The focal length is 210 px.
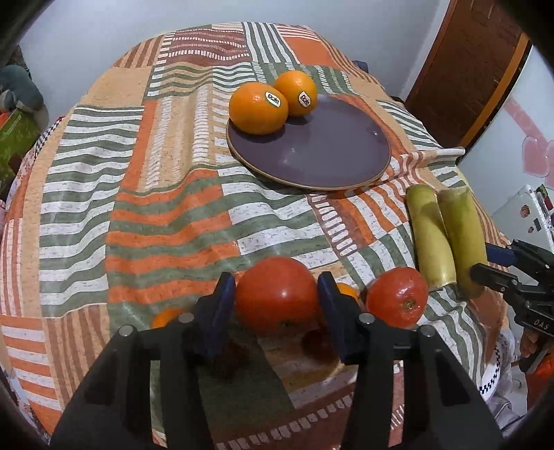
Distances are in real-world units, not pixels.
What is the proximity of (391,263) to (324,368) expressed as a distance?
99 millimetres

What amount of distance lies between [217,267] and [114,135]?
0.764 ft

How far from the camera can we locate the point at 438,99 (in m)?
1.275

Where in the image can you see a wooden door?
(467, 69)

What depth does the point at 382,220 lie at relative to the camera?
17.8 centimetres

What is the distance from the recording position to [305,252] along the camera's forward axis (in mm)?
154

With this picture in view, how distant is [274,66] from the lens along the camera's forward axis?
0.342 metres

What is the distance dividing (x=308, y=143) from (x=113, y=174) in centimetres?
22.9

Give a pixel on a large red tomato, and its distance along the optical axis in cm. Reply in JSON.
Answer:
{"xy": [276, 298], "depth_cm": 10.3}

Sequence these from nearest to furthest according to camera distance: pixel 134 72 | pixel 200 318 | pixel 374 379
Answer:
pixel 374 379 < pixel 200 318 < pixel 134 72

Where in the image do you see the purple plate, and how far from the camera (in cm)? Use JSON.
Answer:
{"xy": [332, 156], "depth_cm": 22.5}

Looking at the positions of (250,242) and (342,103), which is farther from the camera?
(342,103)

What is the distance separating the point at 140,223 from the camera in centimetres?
15.9

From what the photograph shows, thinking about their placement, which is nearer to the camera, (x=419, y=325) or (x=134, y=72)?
(x=419, y=325)

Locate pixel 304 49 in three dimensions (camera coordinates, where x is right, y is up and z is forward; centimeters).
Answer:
(6.7, 43.4, 39.6)

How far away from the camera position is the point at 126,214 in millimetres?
155

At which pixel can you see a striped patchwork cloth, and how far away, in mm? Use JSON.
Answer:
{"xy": [156, 208], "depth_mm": 174}

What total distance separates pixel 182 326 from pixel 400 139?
346mm

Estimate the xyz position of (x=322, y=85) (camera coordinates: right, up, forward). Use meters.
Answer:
(0.086, 0.270, 0.348)

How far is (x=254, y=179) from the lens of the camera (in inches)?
7.40

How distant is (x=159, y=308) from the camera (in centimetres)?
12.3
